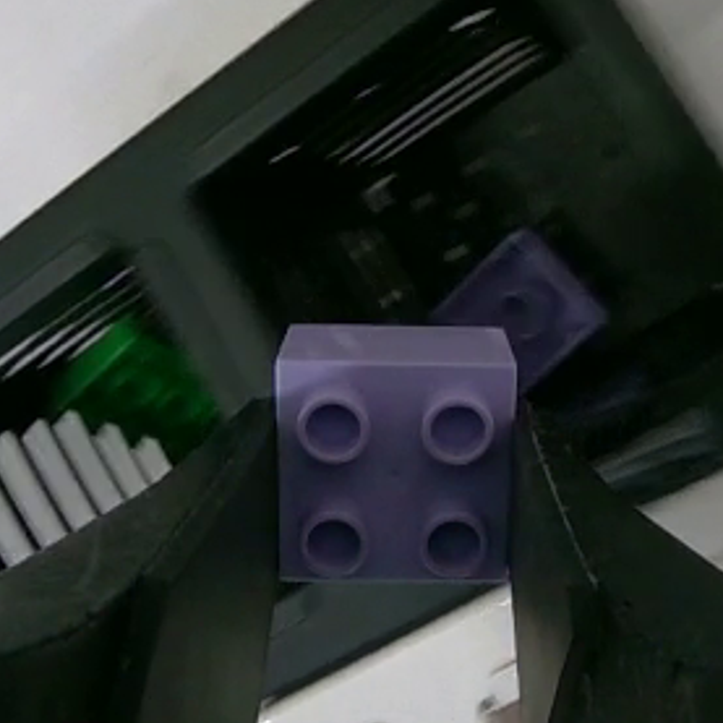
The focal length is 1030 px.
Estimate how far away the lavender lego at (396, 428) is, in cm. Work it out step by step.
Physical size ≈ 3.6 cm
Edge pixels: (396, 327), (396, 578)
Size in the image = 578 - 327 = 251 px
Depth = focal length × physical size / size in the image = 1030 × 3.6 / 251 = 14.8 cm
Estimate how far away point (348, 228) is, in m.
0.265
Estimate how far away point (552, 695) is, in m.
0.088
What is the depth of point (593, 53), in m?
0.169
